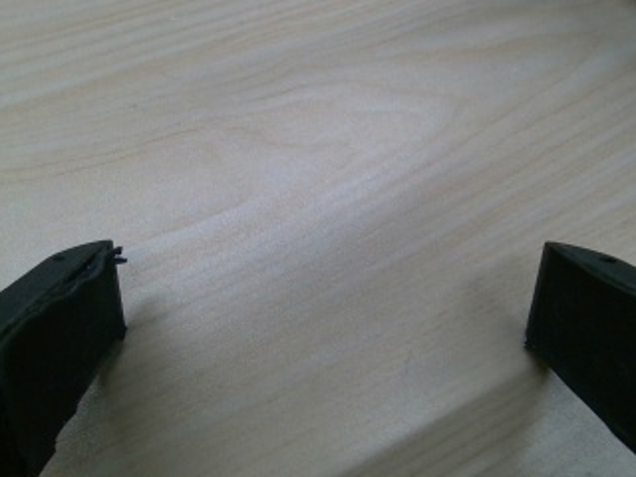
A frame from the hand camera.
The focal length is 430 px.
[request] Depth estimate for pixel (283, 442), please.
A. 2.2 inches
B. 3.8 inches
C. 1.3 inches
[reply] B
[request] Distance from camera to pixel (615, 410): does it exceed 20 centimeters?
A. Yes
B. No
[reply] B
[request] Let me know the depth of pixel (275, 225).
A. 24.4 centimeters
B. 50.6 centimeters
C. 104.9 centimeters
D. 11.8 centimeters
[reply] D
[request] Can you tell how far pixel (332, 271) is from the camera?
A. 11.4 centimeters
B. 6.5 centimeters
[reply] A
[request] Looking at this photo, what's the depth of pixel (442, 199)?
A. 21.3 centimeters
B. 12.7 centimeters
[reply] B
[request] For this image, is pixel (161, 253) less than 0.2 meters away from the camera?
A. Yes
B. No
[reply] A
